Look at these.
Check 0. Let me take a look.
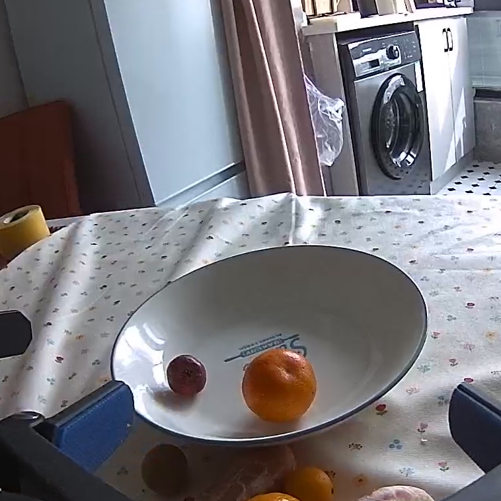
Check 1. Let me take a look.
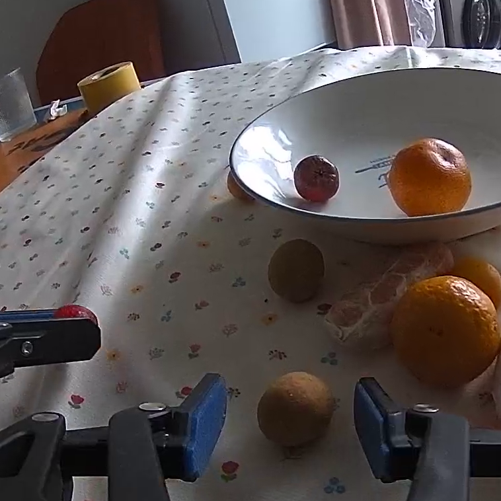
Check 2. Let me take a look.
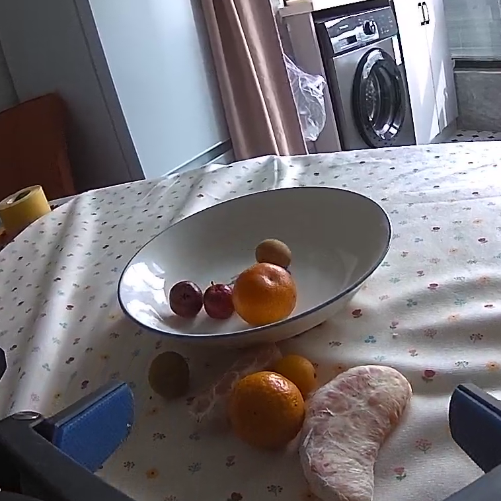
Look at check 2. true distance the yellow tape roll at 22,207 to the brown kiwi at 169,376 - 492 millimetres
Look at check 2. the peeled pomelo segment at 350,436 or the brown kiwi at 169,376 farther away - The brown kiwi
